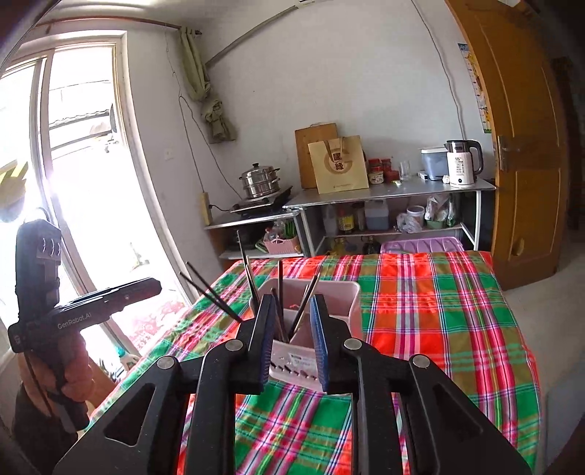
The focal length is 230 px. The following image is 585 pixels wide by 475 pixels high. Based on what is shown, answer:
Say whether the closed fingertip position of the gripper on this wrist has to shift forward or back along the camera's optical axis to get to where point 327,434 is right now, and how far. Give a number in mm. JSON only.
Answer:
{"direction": "forward", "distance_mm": 85}

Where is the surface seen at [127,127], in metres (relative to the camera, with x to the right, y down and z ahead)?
(-1.054, -0.762, 1.017)

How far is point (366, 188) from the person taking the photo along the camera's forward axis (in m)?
1.259

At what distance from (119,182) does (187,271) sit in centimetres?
203.8

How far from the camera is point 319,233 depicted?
1496mm

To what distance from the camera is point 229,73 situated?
1.406 m

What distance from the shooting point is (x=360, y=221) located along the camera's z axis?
1.506 m

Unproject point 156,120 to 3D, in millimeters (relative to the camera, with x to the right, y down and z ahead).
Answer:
(-895, -833, 1128)

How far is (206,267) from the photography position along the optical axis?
1.577 m

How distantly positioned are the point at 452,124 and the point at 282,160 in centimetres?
129.2

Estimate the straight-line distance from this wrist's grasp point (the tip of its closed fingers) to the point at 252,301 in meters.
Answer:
0.201

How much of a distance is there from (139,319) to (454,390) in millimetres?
2428

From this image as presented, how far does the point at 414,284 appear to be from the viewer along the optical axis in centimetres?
44.1

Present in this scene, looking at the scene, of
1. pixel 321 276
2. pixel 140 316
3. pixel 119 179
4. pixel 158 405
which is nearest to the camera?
pixel 158 405

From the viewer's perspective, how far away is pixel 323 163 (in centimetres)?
126.9

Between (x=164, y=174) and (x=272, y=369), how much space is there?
54.65 inches

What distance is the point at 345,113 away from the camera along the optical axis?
4.338 feet

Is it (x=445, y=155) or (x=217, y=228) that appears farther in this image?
(x=217, y=228)

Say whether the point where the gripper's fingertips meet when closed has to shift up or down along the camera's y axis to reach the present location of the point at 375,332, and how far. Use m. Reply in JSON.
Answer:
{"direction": "down", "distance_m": 0.118}

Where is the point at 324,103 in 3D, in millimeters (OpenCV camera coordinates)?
(233, -989, 1341)

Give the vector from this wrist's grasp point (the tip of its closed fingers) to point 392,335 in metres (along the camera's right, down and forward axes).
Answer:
(0.175, 0.120, 0.208)

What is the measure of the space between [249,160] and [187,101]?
2.369 feet

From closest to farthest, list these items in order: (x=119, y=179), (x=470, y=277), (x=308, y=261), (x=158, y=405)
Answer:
1. (x=158, y=405)
2. (x=470, y=277)
3. (x=308, y=261)
4. (x=119, y=179)

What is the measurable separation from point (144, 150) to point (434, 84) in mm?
1939

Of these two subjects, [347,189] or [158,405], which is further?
[347,189]

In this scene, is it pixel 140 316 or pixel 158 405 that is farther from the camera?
pixel 140 316

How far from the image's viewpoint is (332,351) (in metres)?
0.076
